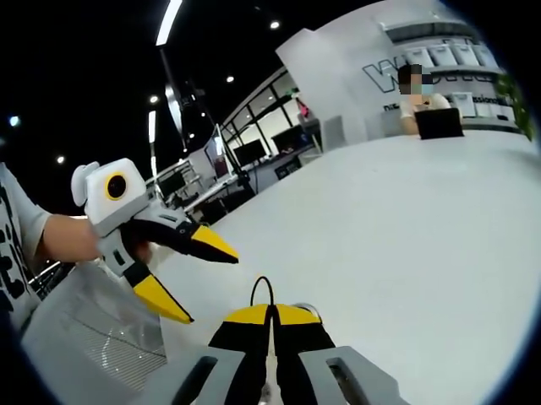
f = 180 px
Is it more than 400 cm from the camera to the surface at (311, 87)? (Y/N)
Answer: N.
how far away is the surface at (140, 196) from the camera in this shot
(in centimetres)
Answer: About 15.9 cm.
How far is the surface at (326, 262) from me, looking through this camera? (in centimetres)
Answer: About 21.9 cm.
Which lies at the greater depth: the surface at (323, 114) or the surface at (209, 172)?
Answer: The surface at (209, 172).
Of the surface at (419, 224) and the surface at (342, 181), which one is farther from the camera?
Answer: The surface at (342, 181).
